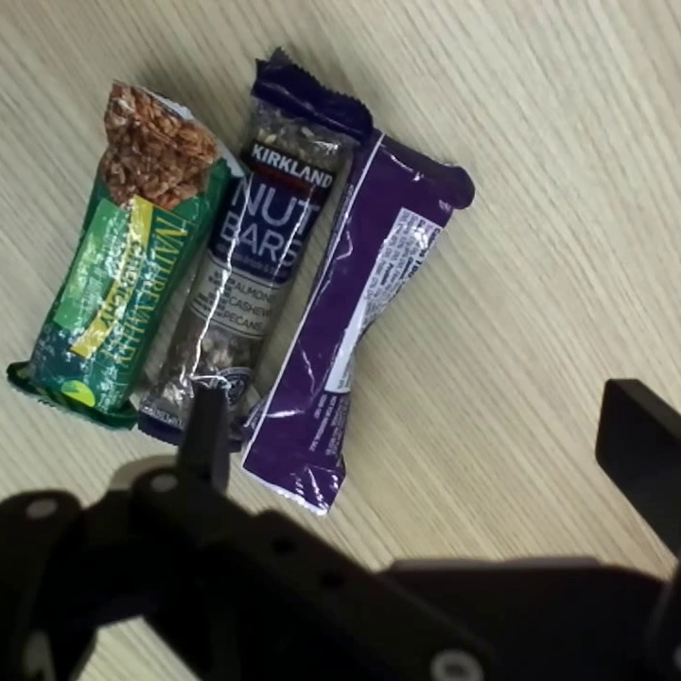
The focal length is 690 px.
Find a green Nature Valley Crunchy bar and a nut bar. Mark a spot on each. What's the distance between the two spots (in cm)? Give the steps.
Green Nature Valley Crunchy bar: pixel (166, 173), depth ≈ 23.6 cm
Nut bar: pixel (406, 190), depth ≈ 23.7 cm
Gap across the image ≈ 8.2 cm
Depth gap = 23.7 - 23.6 = 0.1 cm
Distance = sqrt(gap across the image^2 + depth gap^2) = sqrt(8.2^2 + 0.1^2) = 8.2 cm
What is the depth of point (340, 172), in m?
0.252
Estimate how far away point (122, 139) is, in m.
0.238
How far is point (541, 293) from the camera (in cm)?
26.8
